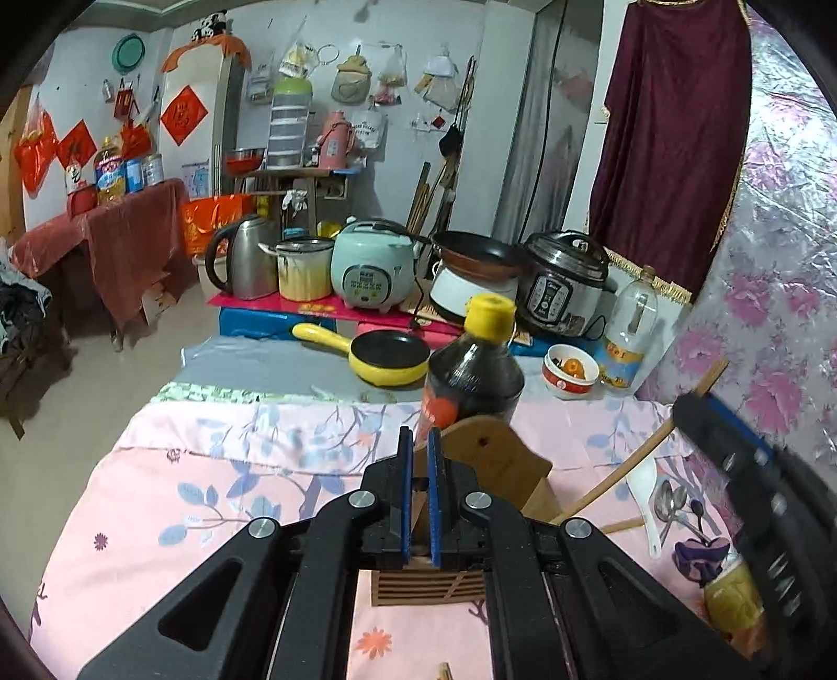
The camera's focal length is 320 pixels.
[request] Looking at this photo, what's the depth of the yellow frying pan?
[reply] 57.5 cm
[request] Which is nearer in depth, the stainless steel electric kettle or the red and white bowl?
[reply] the red and white bowl
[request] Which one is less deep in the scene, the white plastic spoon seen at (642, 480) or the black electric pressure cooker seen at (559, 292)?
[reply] the white plastic spoon
